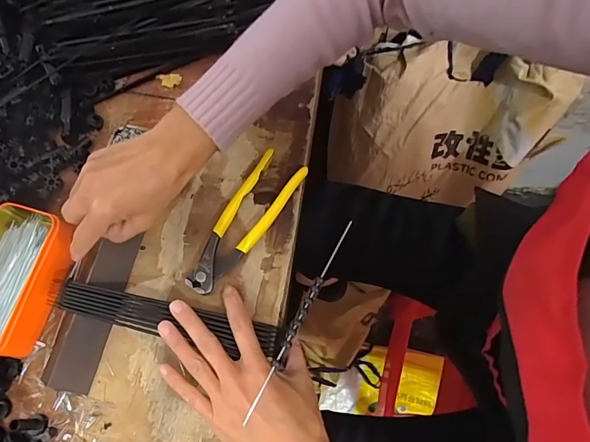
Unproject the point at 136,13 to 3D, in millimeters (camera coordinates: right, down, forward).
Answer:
(-192, -246, 495)

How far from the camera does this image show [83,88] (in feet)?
1.574

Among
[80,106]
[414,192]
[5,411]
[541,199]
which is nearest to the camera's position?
[5,411]

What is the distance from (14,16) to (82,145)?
190 mm

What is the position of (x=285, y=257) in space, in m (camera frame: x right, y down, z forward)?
(-0.012, 0.038, 0.412)

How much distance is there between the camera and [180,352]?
1.147ft

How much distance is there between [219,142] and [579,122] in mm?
895

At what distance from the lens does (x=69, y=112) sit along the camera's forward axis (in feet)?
1.472

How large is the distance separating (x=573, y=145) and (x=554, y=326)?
0.921m

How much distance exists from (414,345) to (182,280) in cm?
81.4

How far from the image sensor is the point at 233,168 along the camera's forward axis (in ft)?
1.481

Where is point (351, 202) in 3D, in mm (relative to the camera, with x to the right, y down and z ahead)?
(61, -19, 490)

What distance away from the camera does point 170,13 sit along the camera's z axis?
1.626 ft

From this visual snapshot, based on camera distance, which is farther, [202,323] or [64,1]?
[64,1]

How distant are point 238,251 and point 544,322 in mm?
253

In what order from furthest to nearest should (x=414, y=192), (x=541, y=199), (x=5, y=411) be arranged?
(x=541, y=199), (x=414, y=192), (x=5, y=411)

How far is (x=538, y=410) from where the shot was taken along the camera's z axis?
28.0 centimetres

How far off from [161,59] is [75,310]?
309 mm

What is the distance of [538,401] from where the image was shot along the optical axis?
281 mm

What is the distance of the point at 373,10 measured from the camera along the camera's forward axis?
36.3cm

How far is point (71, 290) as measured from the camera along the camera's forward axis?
1.206ft

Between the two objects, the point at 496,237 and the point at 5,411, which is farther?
the point at 496,237

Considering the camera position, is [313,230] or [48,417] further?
[313,230]
